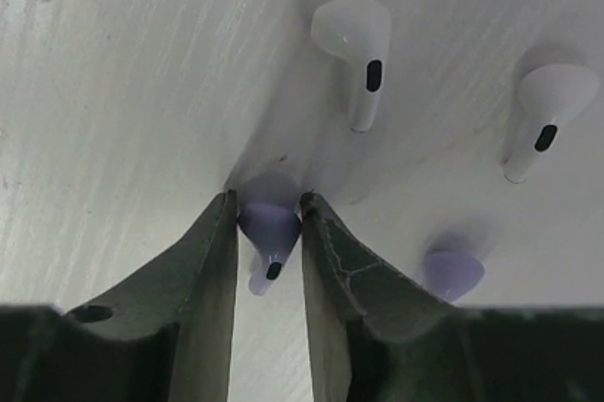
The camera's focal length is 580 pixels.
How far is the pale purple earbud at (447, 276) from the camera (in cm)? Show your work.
Actual size ≈ 1.7 cm
Edges: (422, 276), (482, 276)
Apparent size = 482 - 422 = 60 px
Depth = focal length × actual size / apparent size = 580 × 1.7 / 60 = 16.4 cm
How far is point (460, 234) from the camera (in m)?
0.16
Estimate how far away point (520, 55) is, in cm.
12.9
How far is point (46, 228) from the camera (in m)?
0.15
